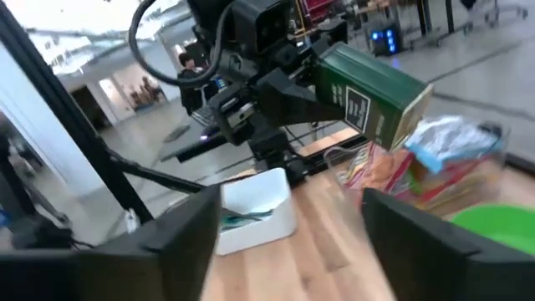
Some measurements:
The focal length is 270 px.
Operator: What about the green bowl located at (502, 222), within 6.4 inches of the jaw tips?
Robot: No
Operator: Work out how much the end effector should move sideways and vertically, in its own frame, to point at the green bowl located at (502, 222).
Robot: Right by 11.7 inches, then down by 6.1 inches
